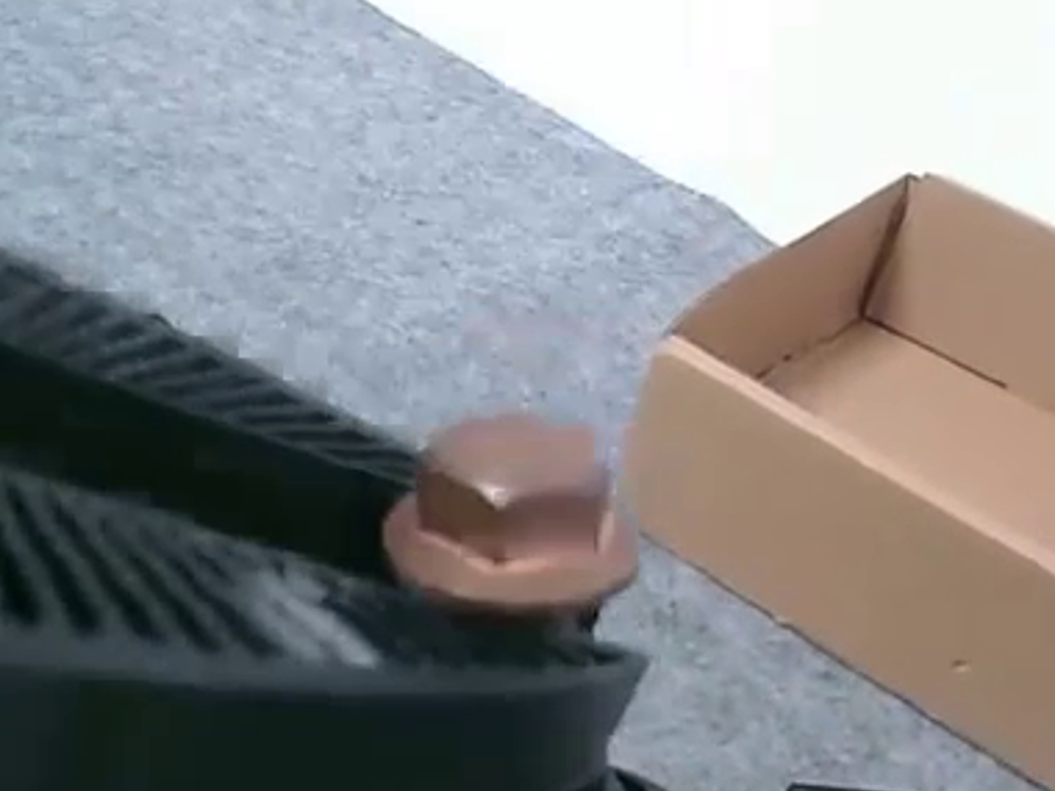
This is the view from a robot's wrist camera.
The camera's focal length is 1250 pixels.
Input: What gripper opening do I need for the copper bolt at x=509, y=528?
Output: 2.0 cm
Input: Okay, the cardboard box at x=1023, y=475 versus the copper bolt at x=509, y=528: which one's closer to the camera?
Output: The copper bolt
